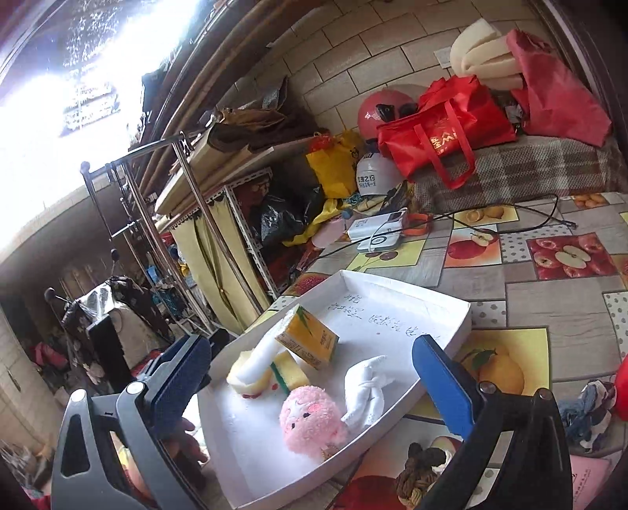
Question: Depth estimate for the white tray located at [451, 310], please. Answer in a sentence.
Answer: The scene depth at the white tray located at [451, 310] is 23.6 centimetres.

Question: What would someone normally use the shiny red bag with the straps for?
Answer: Carrying belongings or shopping

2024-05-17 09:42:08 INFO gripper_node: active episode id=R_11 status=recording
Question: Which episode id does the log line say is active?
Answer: The active episode id is R_11.

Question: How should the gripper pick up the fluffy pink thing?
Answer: Gently, with a light squeeze

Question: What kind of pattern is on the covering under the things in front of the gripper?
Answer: Fruit pictures in a patchwork of tiles

